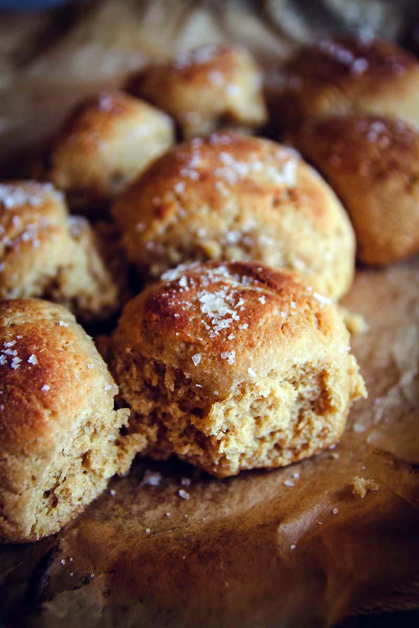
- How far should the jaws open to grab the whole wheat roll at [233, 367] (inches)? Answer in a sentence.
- My estimate is 2.8 inches.
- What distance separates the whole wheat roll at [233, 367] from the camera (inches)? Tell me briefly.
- Approximately 8.7 inches.
